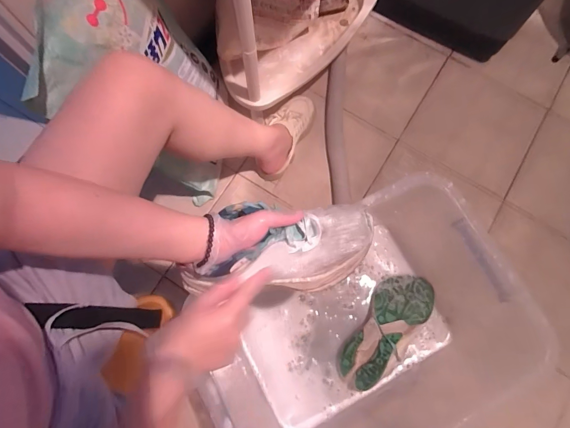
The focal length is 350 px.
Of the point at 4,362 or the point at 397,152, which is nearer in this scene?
the point at 4,362

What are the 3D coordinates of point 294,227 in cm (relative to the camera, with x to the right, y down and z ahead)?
(1.4, 1.7, 46.0)

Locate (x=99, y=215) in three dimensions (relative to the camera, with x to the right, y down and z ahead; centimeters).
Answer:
(-18.4, 0.2, 35.0)

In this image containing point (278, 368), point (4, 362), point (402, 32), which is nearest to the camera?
point (4, 362)

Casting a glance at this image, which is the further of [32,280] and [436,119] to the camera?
[436,119]

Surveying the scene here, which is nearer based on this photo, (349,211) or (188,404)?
(349,211)

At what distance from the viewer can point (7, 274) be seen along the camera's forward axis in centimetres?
40.5

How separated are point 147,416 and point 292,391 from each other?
0.412m

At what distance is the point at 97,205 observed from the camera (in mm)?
349

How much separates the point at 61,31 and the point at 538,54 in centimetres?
114.4

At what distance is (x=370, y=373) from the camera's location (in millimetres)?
644

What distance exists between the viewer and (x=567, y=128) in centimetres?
89.3

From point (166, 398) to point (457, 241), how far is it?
0.680m

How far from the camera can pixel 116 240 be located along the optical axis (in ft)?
1.192

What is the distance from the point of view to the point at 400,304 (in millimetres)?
687

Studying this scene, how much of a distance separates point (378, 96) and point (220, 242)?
72.7 cm

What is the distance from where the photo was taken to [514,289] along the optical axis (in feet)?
1.714

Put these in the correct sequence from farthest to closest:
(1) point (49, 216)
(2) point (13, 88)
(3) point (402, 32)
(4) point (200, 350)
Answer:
(2) point (13, 88)
(3) point (402, 32)
(4) point (200, 350)
(1) point (49, 216)

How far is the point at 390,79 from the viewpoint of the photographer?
0.953 meters

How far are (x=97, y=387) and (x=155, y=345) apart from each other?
13.3 cm

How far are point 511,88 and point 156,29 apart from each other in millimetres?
887

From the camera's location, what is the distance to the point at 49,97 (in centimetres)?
49.8

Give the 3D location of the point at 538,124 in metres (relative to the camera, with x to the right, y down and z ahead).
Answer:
(0.663, -0.234, 0.889)
